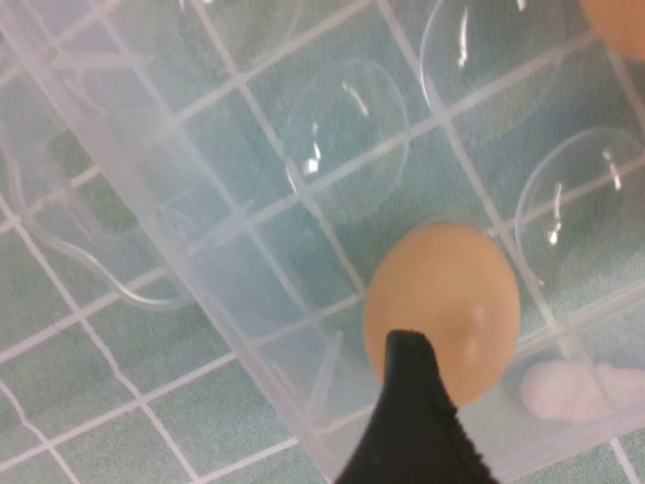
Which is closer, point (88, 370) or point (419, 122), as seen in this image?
point (419, 122)

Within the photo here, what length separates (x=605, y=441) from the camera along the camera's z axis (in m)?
0.207

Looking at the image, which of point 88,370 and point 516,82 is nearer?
point 516,82

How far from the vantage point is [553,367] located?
0.196m

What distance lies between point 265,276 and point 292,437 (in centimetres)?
6.7

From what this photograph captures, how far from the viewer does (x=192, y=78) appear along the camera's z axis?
18.9 cm

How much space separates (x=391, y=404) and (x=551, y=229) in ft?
0.388

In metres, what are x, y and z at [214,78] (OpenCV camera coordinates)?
(-0.033, -0.052, 0.187)

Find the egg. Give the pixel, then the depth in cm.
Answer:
(443, 308), 15.9 cm

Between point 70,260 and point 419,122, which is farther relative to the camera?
point 70,260

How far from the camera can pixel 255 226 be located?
0.197 m

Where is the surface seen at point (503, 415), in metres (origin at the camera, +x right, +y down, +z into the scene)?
(0.061, 0.058, 0.212)

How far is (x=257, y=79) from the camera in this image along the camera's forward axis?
184 millimetres

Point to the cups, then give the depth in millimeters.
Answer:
(348, 136), 183 millimeters

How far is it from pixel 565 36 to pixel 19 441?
9.35 inches

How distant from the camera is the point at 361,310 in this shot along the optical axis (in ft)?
0.659

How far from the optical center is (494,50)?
0.564 feet

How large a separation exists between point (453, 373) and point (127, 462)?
0.470ft

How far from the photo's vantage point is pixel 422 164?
18.2 centimetres
